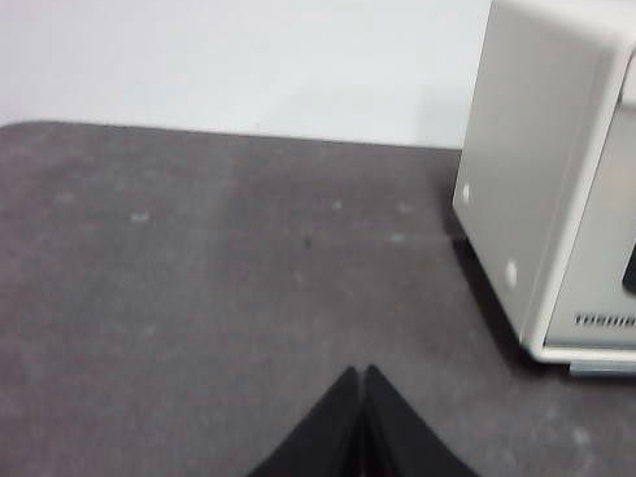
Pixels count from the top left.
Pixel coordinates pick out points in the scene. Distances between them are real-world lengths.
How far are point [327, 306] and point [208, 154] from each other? Approximately 0.319 meters
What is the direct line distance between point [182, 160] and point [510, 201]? Approximately 0.398 meters
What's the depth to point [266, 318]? Approximately 0.398 meters
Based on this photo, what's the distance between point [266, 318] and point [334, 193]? Approximately 0.229 meters
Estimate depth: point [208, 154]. Approximately 0.671 meters
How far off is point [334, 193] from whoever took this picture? Approximately 0.598 meters
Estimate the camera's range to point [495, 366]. Approximately 0.364 meters
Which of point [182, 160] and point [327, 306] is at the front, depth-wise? Point [327, 306]
